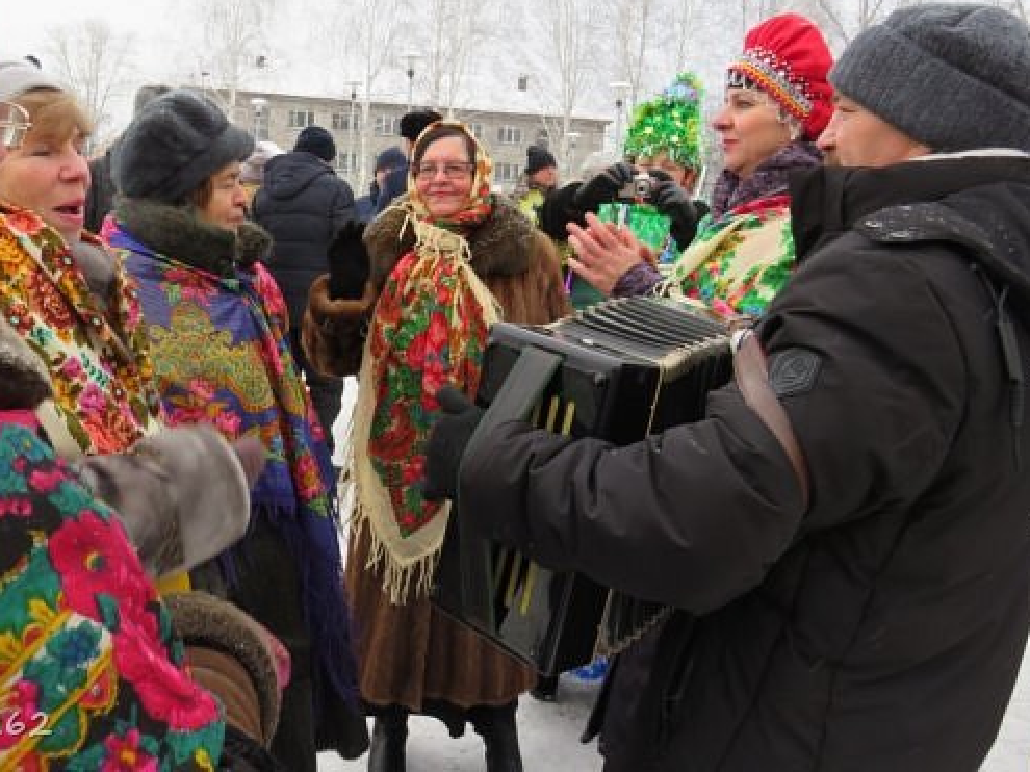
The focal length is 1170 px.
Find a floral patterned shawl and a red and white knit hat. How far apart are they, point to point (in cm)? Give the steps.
Floral patterned shawl: pixel (248, 398), depth ≈ 211.8 cm
Red and white knit hat: pixel (787, 69), depth ≈ 204.0 cm
Gap in the image plane ≈ 111.7 cm
Depth gap = 211.8 − 204.0 = 7.8 cm
Total distance = √(gap in the image plane² + depth gap²) = √(111.7² + 7.8²) = 112.0 cm
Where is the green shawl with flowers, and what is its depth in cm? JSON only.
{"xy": [410, 379], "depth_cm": 242.1}
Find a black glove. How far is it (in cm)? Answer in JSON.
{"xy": [448, 444], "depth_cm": 138.9}
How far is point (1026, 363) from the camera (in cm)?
127.3
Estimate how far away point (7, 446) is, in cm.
96.5
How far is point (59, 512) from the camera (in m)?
0.966
